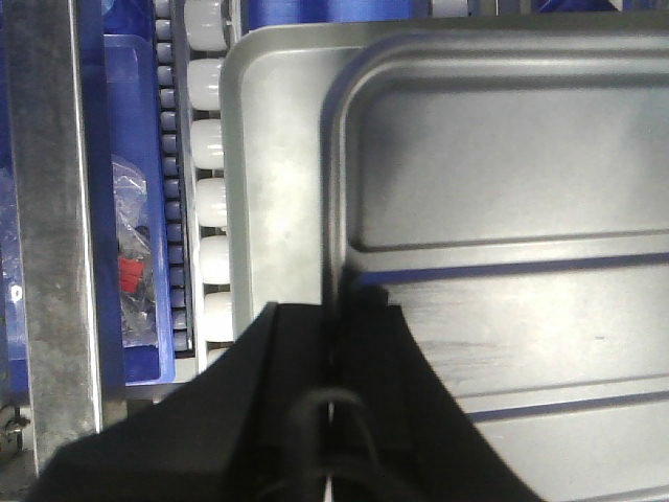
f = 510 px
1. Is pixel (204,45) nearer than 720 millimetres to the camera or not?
yes
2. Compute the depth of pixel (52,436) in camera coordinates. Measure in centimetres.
Maybe 25.7 centimetres.
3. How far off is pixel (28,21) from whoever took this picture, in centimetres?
That's 24.4 centimetres.
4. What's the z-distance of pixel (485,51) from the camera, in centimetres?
11.4 centimetres, roughly.
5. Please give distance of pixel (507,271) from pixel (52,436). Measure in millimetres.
The distance is about 237 millimetres.
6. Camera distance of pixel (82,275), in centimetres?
Pixel (82,275) sits about 25.2 centimetres away.
